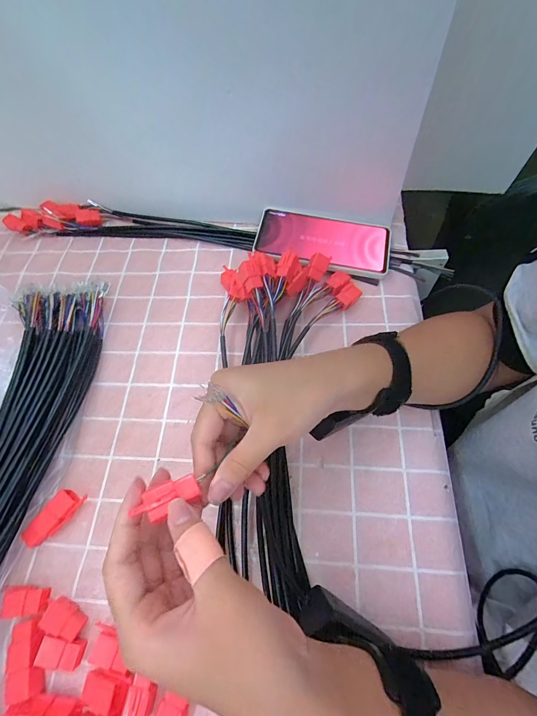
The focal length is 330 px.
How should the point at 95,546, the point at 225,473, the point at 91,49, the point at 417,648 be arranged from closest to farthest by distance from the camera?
the point at 225,473
the point at 417,648
the point at 95,546
the point at 91,49

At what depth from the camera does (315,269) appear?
38.0 cm

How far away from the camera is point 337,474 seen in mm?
311

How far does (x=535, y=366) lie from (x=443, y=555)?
17.6 cm

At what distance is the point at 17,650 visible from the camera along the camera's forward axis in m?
0.26

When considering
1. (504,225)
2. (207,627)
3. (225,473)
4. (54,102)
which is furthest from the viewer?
(504,225)

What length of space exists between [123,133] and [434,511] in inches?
21.95

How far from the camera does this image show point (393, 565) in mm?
277

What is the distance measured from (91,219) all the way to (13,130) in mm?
140

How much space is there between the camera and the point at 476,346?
0.995 ft

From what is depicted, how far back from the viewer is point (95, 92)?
0.39 metres

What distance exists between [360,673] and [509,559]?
0.25m

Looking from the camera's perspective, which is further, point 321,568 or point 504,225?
point 504,225

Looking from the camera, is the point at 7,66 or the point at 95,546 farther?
the point at 7,66

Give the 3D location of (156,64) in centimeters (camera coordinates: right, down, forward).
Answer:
(-11.3, -29.5, 33.3)

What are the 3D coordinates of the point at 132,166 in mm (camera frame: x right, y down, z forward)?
(-194, -272, 472)

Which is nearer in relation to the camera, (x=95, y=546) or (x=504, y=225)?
(x=95, y=546)

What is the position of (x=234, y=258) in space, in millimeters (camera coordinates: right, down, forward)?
(-46, -133, 442)

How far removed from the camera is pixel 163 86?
0.35 meters

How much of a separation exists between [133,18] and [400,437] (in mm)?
461

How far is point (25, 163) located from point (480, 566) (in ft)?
2.55

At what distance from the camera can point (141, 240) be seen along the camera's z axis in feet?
1.52

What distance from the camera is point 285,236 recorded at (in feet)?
1.36
